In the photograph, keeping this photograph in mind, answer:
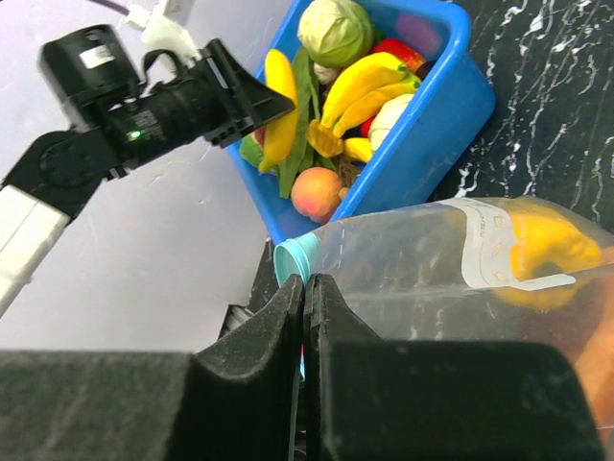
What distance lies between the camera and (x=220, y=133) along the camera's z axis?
462 mm

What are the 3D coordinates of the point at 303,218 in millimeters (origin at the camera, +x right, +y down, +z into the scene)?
(-4, -16, 570)

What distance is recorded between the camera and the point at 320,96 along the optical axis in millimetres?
620

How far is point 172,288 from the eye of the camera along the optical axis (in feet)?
2.416

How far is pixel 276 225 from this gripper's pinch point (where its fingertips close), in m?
0.373

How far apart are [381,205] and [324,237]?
0.938 ft

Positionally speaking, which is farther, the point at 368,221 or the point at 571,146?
the point at 571,146

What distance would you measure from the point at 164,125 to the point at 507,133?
1.143 feet

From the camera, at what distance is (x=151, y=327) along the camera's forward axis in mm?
727

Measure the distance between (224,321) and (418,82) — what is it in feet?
1.839

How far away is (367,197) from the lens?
1.368 feet

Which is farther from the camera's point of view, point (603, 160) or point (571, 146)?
point (571, 146)

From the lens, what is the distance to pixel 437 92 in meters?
0.381

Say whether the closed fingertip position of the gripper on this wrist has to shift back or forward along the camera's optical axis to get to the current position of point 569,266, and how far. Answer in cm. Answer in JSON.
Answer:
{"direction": "forward", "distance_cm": 9.4}

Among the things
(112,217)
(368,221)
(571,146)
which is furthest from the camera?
(112,217)

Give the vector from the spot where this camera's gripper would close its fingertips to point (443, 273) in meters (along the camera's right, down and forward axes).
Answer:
(0.064, 0.001, 0.043)

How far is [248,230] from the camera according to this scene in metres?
0.797

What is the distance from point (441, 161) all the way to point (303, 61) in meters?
0.300

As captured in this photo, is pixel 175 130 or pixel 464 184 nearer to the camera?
pixel 175 130

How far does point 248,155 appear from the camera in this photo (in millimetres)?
632

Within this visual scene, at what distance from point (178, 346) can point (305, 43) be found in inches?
21.73

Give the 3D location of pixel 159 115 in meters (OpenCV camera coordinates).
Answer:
(-0.137, -0.107, 0.397)

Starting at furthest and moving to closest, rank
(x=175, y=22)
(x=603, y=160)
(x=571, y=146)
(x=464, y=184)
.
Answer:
(x=464, y=184), (x=175, y=22), (x=571, y=146), (x=603, y=160)

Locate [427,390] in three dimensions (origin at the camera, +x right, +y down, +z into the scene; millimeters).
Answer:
(9, 12, 31)

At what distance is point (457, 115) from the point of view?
41.5 centimetres

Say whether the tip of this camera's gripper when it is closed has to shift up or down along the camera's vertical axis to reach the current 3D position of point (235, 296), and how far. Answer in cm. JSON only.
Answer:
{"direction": "down", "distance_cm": 10.7}

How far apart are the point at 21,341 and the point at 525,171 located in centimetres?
71.0
